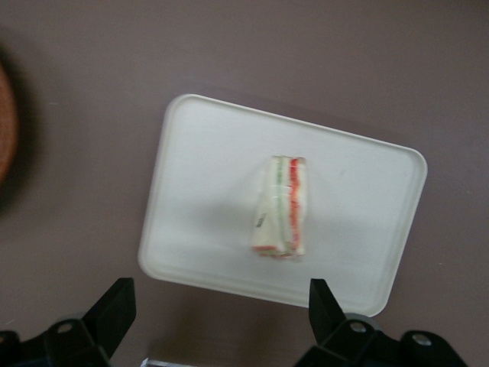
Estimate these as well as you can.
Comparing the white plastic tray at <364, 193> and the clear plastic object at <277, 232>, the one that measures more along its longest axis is the white plastic tray.
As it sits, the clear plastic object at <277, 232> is 30 millimeters tall.
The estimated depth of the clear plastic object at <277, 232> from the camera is 406 millimeters.
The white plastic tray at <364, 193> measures 266 millimeters across.
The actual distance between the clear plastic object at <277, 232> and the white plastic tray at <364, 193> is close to 144 millimeters.
